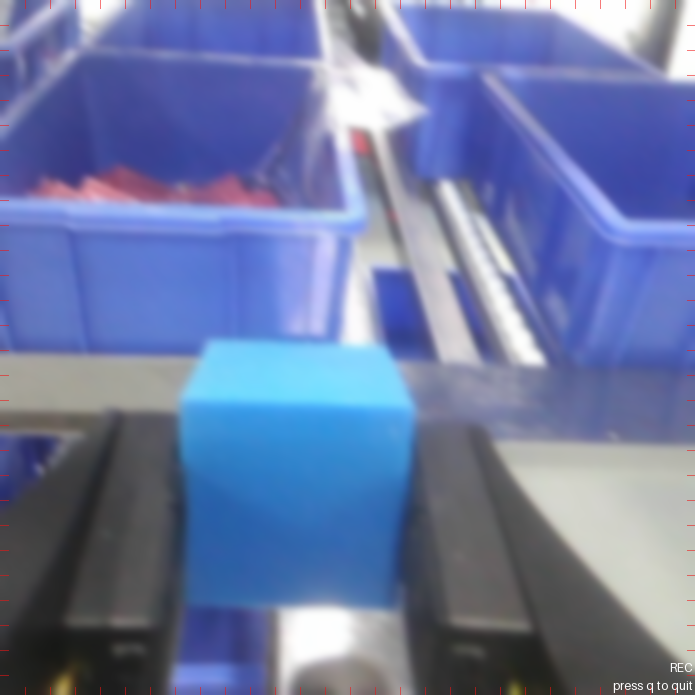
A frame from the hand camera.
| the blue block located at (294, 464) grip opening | 3 cm |
